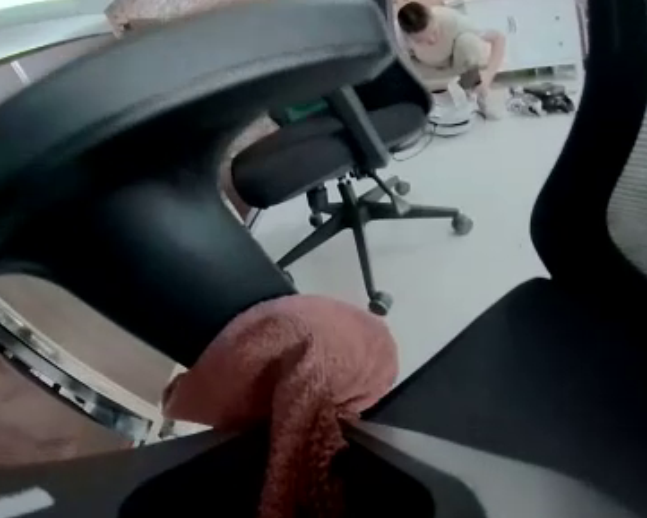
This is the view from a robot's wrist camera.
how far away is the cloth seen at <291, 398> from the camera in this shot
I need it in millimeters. About 83 millimeters
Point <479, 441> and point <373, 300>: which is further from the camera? Point <373, 300>
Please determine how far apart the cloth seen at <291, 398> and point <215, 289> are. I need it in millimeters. About 45 millimeters
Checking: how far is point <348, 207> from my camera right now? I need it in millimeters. About 892 millimeters
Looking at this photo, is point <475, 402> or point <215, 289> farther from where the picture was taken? Point <475, 402>
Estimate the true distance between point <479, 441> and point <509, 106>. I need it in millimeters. About 2074 millimeters
